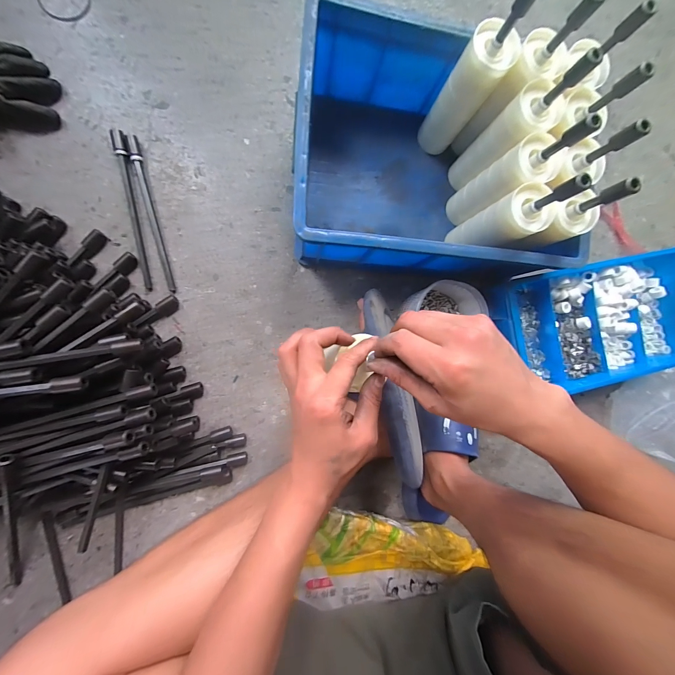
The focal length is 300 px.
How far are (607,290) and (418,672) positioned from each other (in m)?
0.612

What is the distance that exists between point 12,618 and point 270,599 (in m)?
0.518

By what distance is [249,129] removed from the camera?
481 millimetres

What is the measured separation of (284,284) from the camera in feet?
1.611

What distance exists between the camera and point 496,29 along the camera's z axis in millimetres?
349

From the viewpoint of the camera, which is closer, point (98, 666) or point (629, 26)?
point (98, 666)

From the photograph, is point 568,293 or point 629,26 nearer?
point 629,26

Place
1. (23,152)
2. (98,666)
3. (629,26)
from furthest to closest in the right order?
1. (23,152)
2. (629,26)
3. (98,666)

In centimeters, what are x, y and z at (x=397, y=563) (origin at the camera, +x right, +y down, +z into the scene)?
(8.7, 32.7, 43.0)

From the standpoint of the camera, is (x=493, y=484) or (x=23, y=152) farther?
(x=23, y=152)

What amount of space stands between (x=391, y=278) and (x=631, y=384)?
48.7 cm

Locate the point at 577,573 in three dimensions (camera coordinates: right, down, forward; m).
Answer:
(0.161, 0.158, 0.199)

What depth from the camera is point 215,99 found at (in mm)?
472

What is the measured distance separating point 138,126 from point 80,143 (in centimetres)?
8.7

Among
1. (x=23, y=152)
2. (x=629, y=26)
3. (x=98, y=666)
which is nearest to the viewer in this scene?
(x=98, y=666)

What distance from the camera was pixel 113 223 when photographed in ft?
1.489

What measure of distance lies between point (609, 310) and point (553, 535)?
1.495 ft

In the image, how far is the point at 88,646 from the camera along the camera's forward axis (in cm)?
24.1

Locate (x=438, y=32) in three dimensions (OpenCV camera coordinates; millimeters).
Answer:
(128, -388, 378)

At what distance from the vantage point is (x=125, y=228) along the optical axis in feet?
1.500

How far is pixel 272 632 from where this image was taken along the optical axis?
0.752ft

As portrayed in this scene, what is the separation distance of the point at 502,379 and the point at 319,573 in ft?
1.202

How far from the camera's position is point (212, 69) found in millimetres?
473
